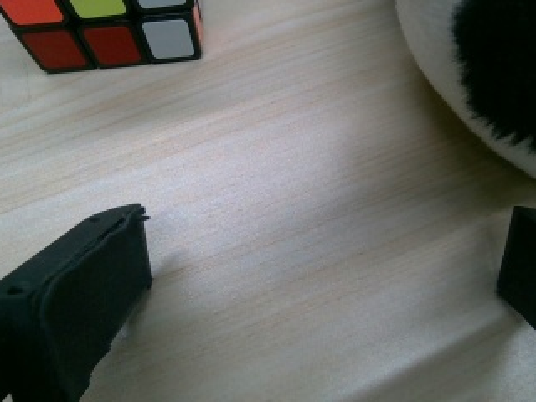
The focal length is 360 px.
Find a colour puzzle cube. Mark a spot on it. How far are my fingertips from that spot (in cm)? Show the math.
Where the fingertips would meet: at (324, 225), depth ≈ 11.4 cm
Colour puzzle cube: at (77, 34), depth ≈ 11.6 cm
Ahead = object depth − fingertip depth = 11.6 − 11.4 = 0.2 cm
Right of the fingertips ≈ -7.9 cm
Down from the fingertips ≈ -6.1 cm
Total distance = √(ahead² + right² + down²) = √(0.2² + (-7.9)² + (-6.1)²) = 10.0 cm
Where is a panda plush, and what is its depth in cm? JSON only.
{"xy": [533, 64], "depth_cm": 5.4}
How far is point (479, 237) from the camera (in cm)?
10.2
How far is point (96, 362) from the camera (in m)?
0.068
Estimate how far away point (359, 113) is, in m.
0.122
